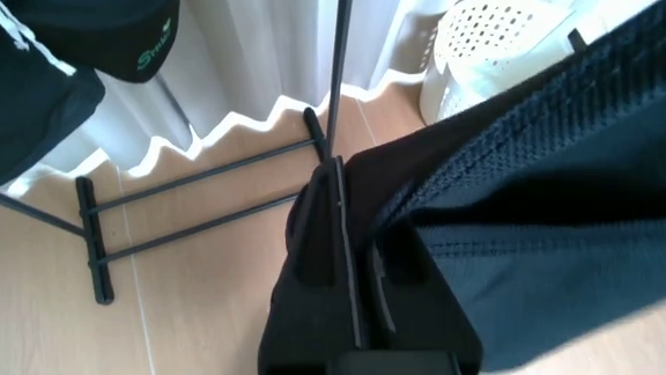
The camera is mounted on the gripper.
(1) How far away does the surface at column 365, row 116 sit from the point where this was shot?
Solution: around 129.5 cm
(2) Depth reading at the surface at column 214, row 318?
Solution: around 105.0 cm
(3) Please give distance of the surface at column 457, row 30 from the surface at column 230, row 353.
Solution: around 116.0 cm
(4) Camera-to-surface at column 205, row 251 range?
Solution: around 111.0 cm
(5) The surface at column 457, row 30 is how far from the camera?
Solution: around 118.3 cm
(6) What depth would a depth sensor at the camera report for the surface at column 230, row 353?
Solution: around 102.3 cm
